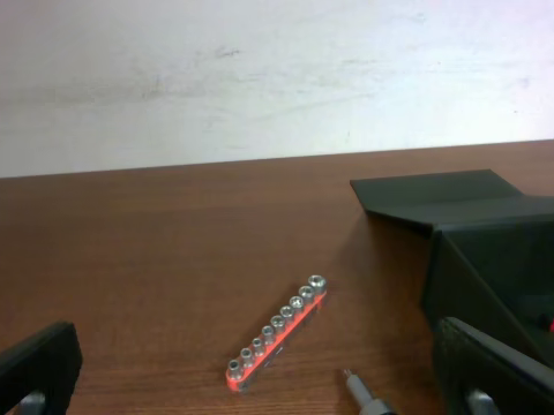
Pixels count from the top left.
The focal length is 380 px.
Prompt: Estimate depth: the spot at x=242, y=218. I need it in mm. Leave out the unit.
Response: 475

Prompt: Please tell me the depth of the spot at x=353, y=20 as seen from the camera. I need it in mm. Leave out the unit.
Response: 531

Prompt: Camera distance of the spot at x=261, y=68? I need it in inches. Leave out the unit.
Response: 21.9

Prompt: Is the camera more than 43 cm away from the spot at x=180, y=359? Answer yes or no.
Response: No.

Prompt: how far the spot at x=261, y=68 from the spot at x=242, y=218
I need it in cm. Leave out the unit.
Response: 23.7

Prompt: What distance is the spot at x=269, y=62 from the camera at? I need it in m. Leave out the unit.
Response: 0.553

